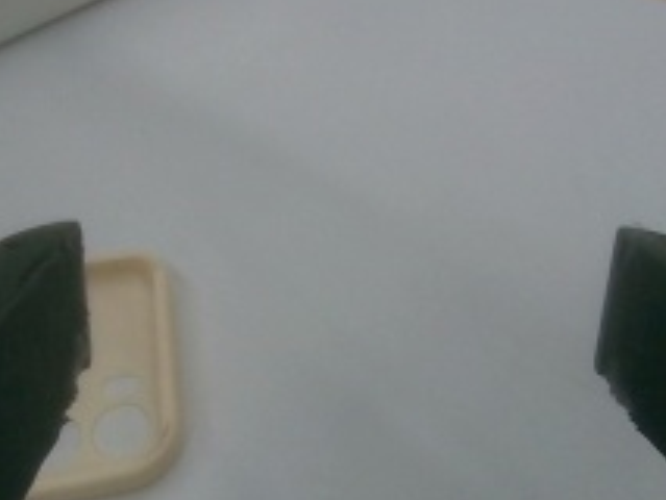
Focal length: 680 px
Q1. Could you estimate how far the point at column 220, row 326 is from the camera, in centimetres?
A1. That's 22.6 cm.

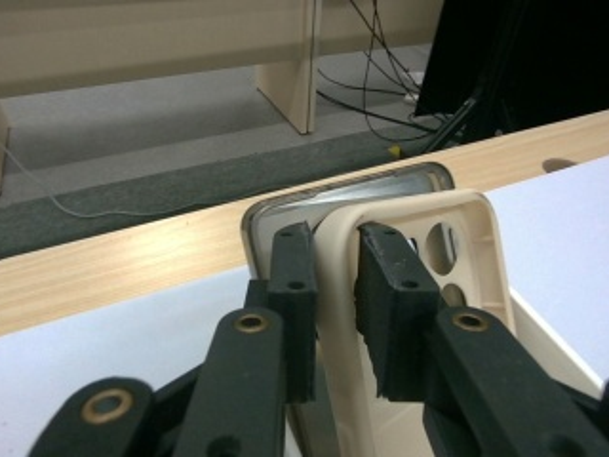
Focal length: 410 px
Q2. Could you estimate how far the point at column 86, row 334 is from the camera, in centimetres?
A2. That's 24.3 cm.

